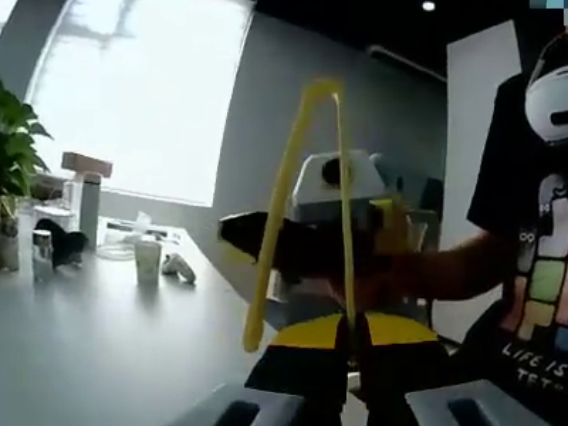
Camera-to-pixel [484, 112] range? 1.69 m
Looking at this photo, what's the depth of pixel [225, 36]? 2.08 m
How far back from the lens is pixel [189, 213]? 2.18 m
Camera-to-pixel [318, 37] range? 2.37 m
